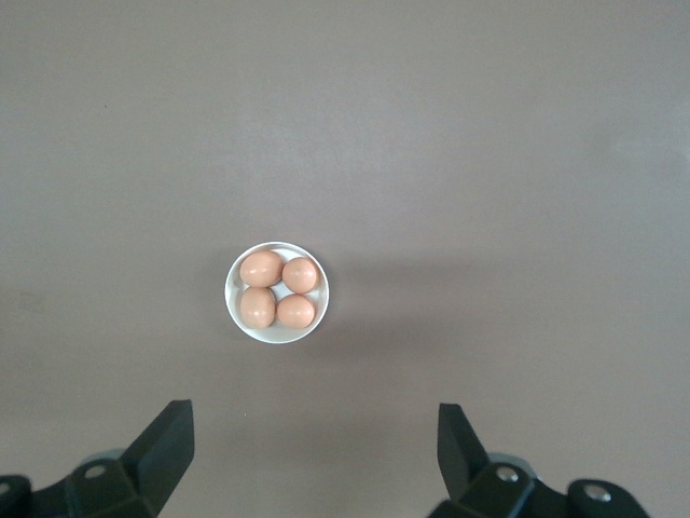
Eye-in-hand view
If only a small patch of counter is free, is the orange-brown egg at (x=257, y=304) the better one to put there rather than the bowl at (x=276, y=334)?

yes

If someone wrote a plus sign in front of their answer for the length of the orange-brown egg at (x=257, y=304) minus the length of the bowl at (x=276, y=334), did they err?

yes

